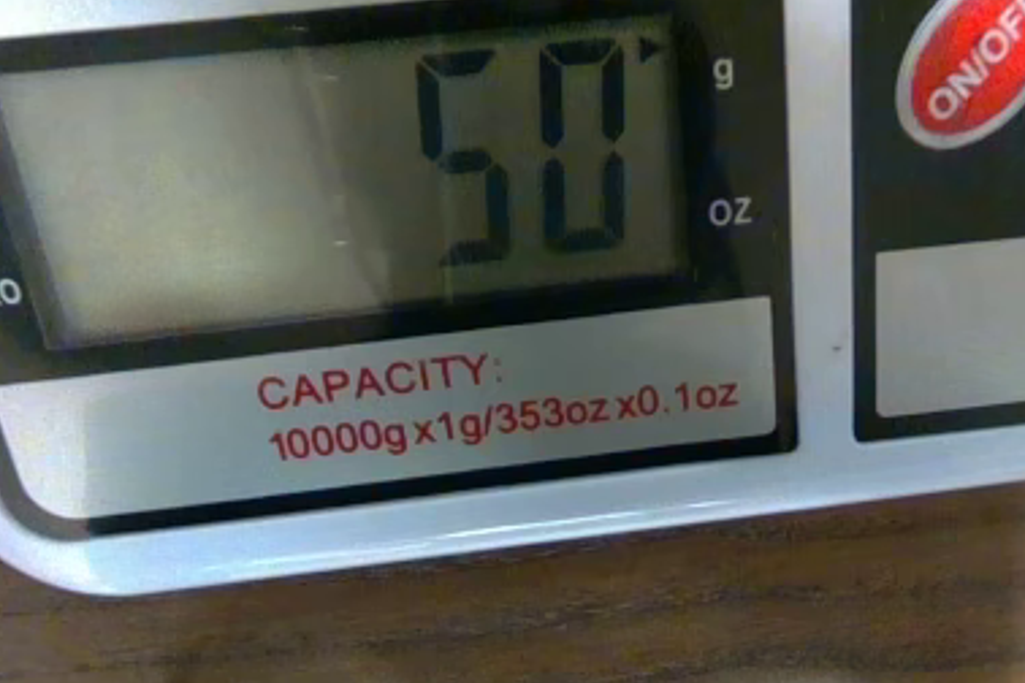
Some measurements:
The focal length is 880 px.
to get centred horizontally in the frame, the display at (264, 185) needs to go right.
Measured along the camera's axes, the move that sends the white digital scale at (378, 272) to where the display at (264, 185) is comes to 0.8 centimetres to the left, 0.6 centimetres up and 0.3 centimetres back.
